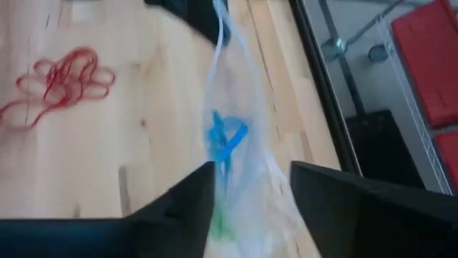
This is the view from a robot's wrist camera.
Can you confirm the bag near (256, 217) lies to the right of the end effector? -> yes
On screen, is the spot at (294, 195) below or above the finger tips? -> Below.
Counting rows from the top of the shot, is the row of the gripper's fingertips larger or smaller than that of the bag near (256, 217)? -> Smaller.
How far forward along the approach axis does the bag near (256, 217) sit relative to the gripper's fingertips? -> Roughly 179 millimetres.
